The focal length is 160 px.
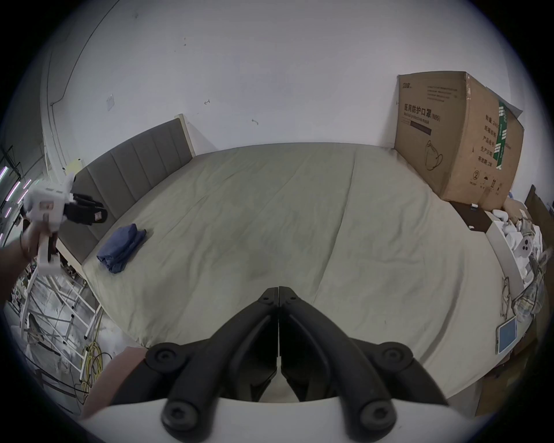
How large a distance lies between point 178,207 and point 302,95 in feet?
2.984

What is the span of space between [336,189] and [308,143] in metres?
0.581

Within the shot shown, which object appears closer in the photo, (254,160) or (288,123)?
(254,160)

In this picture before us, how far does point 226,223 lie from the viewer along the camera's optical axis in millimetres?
444

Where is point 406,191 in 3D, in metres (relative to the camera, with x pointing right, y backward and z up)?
(0.458, -0.457, 0.108)

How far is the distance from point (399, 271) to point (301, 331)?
313mm

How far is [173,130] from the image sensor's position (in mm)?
917

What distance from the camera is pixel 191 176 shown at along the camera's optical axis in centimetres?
79.7

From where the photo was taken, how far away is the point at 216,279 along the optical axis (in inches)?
12.29

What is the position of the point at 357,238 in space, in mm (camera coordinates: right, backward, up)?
(184, -343, -37)

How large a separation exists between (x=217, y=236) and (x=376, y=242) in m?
0.389

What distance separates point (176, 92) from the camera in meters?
0.841

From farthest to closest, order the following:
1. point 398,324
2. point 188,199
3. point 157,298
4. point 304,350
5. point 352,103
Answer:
point 352,103, point 188,199, point 157,298, point 398,324, point 304,350

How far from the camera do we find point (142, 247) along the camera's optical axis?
415 mm

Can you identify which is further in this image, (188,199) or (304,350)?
(188,199)

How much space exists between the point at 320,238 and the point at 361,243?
95 millimetres

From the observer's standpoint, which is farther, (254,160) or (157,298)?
(254,160)

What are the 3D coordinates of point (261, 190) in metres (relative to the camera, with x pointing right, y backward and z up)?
(-0.052, -0.552, 0.108)

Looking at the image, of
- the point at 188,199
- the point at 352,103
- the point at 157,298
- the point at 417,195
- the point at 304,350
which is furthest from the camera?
the point at 352,103

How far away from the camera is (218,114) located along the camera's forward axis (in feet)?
3.135

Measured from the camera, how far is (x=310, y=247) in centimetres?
34.5

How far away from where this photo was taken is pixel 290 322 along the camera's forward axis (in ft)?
0.244

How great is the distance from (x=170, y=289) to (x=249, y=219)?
0.893 ft
